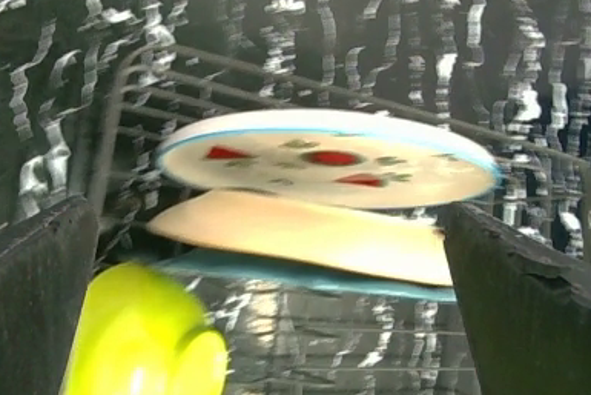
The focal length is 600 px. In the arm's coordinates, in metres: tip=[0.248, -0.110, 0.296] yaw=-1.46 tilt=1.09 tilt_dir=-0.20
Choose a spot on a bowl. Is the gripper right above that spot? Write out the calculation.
Bowl: at (146, 375)
Where the gripper would land: (53, 216)
Error right in the image ≈ 0.028 m
Error up in the image ≈ -0.079 m
Image right, in the arm's axes = (cos(yaw), sin(yaw)) = (cos(-1.46), sin(-1.46)) = (0.111, -0.994)
Image up, in the arm's axes = (-sin(yaw), cos(yaw)) = (0.994, 0.111)
Move = error right · image right + error up · image up = 0.028 · (0.111, -0.994) + (-0.079) · (0.994, 0.111) = (-0.075, -0.037) m
New position = tip + move = (0.248, -0.110) + (-0.075, -0.037) = (0.173, -0.147) m
Length of the move = √((-0.075)² + (-0.037)²) = 0.084 m
Lined up (within 0.02 m)? 0.084 ≥ 0.02, so no
